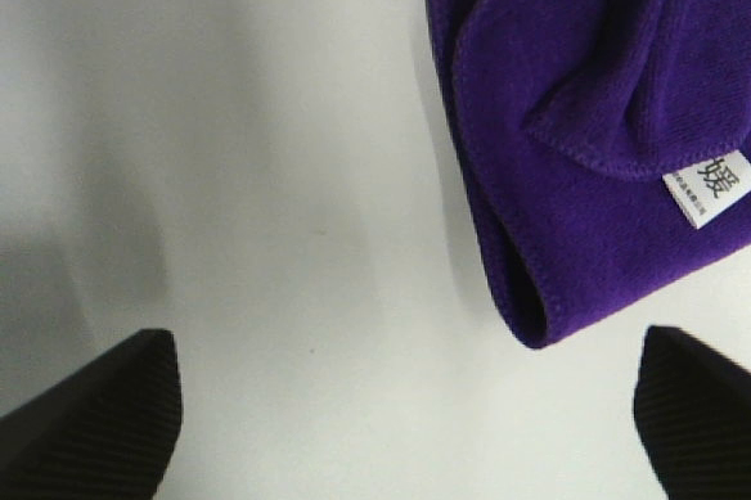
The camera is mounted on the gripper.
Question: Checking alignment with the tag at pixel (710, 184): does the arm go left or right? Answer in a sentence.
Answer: Measured against the claw, the tag at pixel (710, 184) lies right.

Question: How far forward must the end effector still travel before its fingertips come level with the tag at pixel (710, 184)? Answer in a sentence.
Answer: The forward distance from the fingertips along the gripper's axis to the tag at pixel (710, 184) is 107 millimetres.

